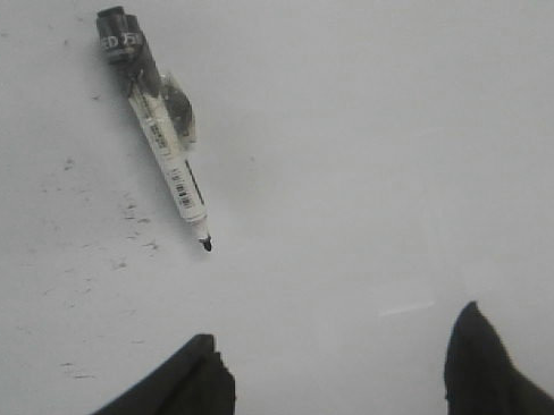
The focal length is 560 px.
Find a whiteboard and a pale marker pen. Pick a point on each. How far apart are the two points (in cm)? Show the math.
Whiteboard: pixel (403, 161), depth: about 34.9 cm
Pale marker pen: pixel (159, 102), depth: about 28.5 cm
Gap in the image plane: about 13.3 cm
Depth gap = 34.9 - 28.5 = 6.4 cm
Straight-line distance = sqrt(gap in the image plane^2 + depth gap^2) = sqrt(13.3^2 + 6.4^2) = 14.8 cm
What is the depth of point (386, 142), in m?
0.341
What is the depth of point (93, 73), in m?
0.293
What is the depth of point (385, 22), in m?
0.309
